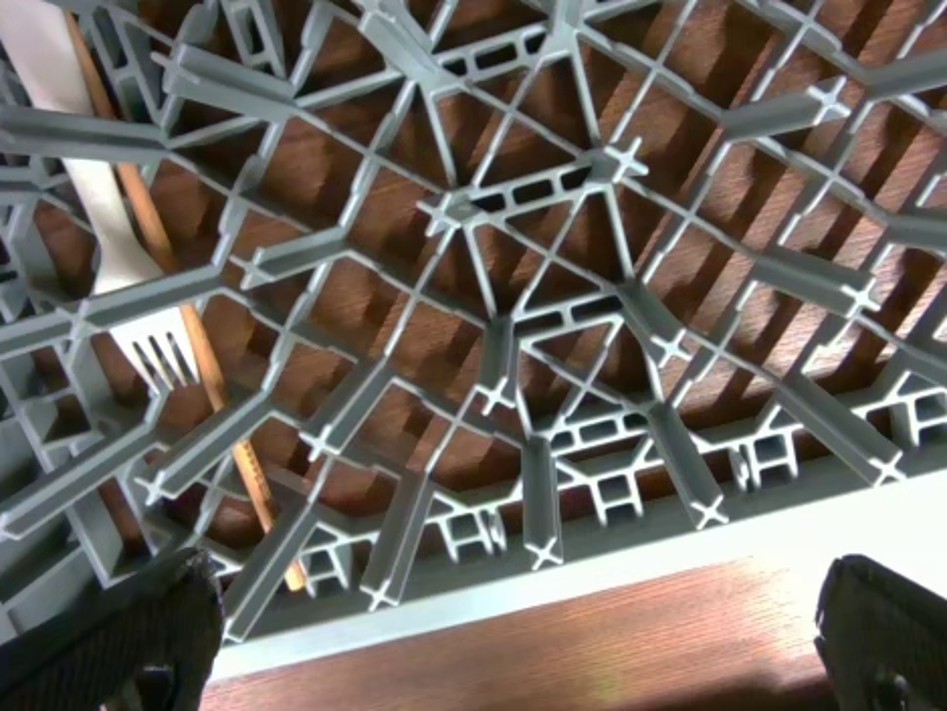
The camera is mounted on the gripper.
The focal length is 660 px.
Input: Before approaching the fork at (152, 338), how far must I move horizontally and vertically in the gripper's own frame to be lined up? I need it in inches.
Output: Go 6 inches to the left and 1 inch down.
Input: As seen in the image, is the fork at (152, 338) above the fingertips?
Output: Yes.
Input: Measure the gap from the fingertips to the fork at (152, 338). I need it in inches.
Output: 8 inches, roughly.
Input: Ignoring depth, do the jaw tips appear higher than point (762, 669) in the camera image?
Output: Yes.
